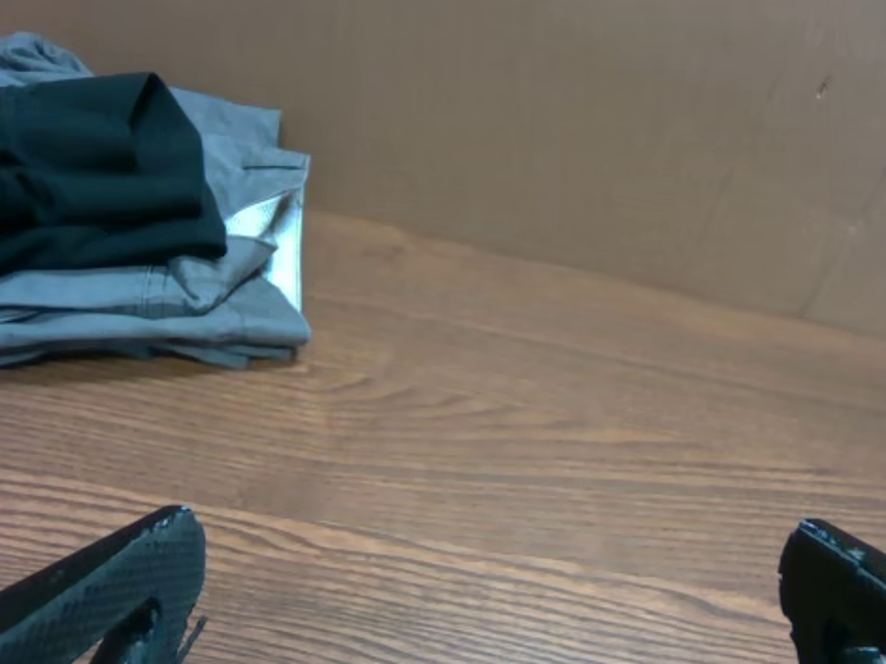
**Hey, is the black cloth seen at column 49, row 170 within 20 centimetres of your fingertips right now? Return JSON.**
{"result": false}

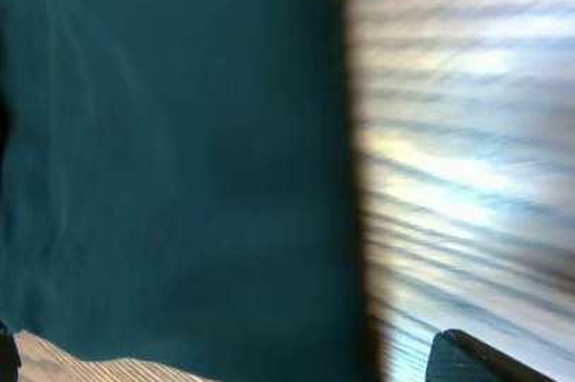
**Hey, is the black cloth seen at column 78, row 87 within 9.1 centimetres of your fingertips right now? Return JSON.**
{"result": false}

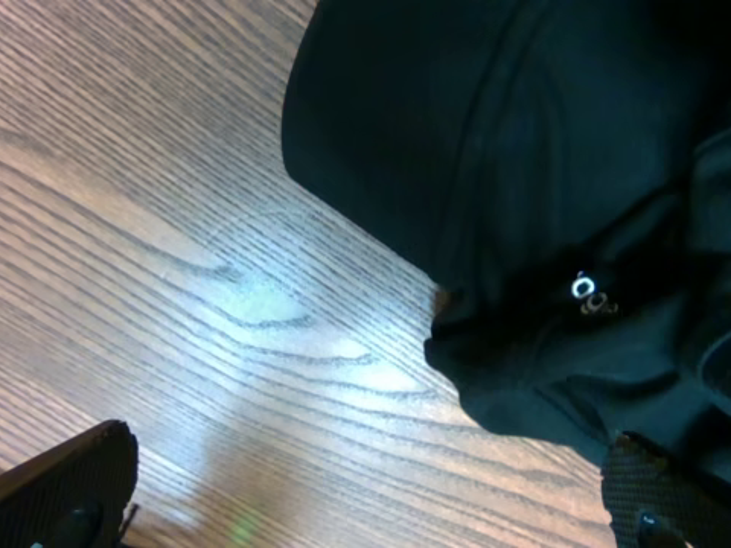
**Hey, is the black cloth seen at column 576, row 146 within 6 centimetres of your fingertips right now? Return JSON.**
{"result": false}

